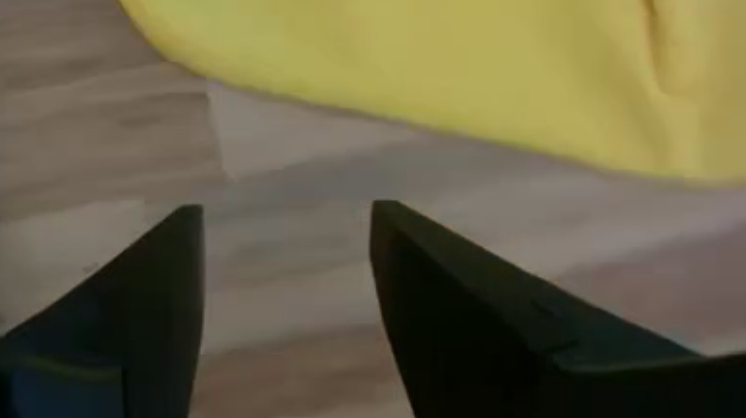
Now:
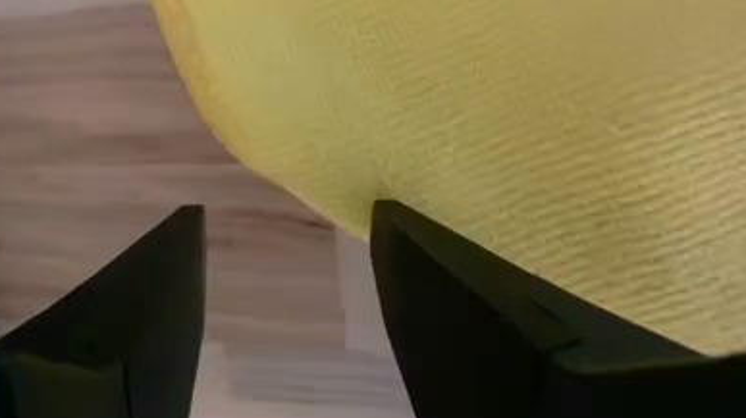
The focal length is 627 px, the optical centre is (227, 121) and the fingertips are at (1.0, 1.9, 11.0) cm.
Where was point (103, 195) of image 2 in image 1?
[51, 106]
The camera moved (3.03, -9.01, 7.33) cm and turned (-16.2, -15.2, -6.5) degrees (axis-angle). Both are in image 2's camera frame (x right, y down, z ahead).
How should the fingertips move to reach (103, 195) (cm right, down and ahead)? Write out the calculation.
In image 1: (51, 106)
Lens distortion: small
Without the rotation = (51, 106) rotated by (16.2, 15.2, 6.5) degrees = (231, -85)
Shift in y = -85 - 195 = -280 px
Pixels from centre = -85 - 121 = -206 px
Depth = (focal length * move down - pixels from centre * move ahead) / shift = (627 * (-9.01) - (-206) * 7.33) / (-280) = (-5649.27 - (-1509.98)) / (-280) = -4139.29 / (-280) = 14.8 cm
Right of the camera = (x - centre x) * depth / focal length = (103 - 227) * 14.8 / 627 = -2.9 cm
Down from the camera = (y - centre y) * depth / focal length = (195 - 121) * 14.8 / 627 = 1.7 cm
From the fingertips = (right, down, depth) - fingertips = (-2.9, 1.7, 14.8) - (1.0, 1.9, 11.0) = (-3.9, -0.2, 3.8) cm
Between the fingers? no
